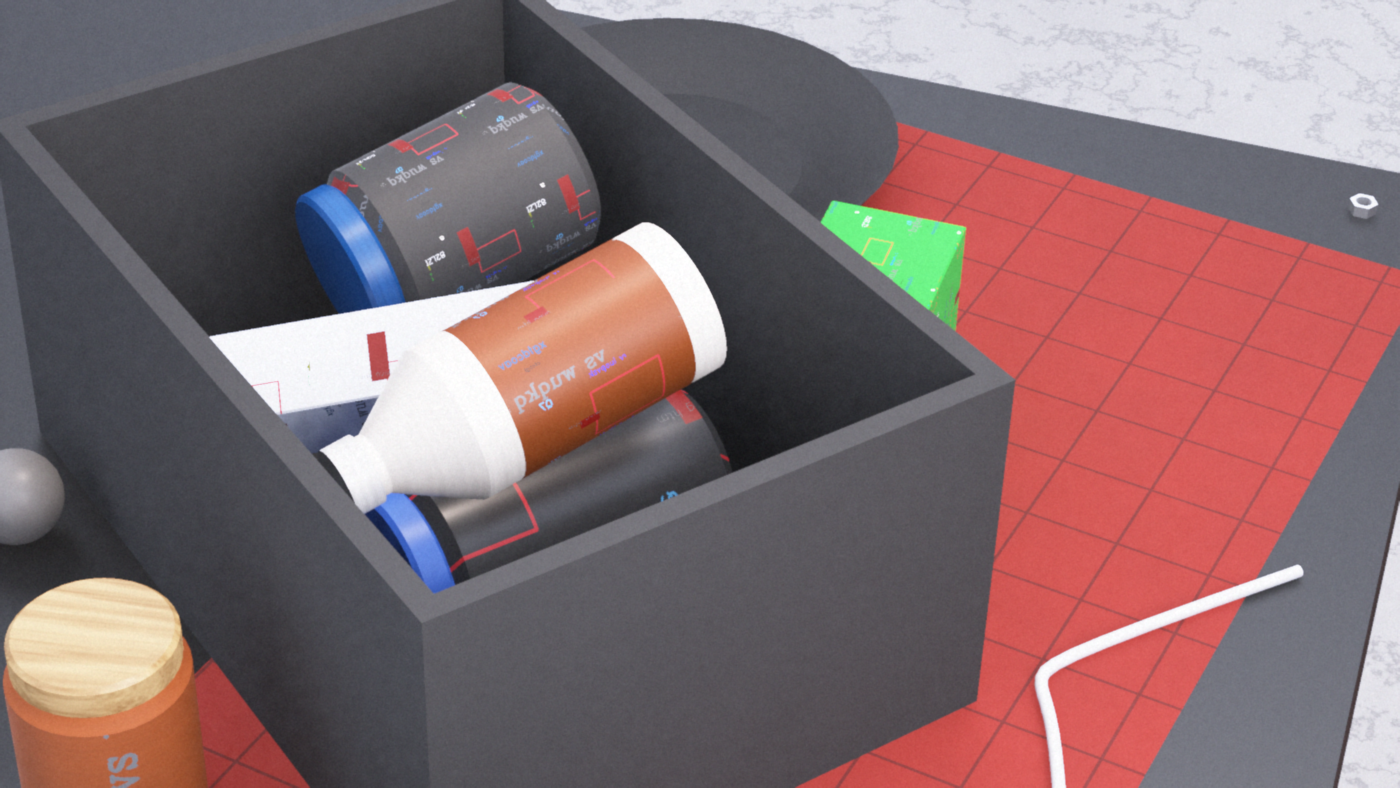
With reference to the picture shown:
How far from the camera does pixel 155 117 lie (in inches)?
47.21

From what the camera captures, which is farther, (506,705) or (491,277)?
(491,277)

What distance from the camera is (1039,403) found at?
51.38 inches

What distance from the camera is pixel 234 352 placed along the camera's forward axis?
45.02 inches

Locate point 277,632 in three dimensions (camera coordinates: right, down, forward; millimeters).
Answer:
(-166, 94, 1058)

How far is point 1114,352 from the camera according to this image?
4.396 ft

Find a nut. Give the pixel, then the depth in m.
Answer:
[1363, 206], 1.439 m

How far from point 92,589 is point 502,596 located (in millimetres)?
186

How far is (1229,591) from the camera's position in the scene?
3.906ft

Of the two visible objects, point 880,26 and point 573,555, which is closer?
point 573,555

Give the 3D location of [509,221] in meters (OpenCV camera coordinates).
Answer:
(-0.083, -0.075, 1.171)

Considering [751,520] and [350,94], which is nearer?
[751,520]

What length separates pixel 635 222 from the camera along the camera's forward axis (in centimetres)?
123.6

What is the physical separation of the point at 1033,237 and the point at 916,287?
0.188 metres

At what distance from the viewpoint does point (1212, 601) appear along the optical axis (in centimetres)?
118.6

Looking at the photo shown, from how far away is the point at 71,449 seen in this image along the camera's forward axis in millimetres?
1231

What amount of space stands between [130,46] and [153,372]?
0.518 m

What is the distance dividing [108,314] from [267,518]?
0.472 feet
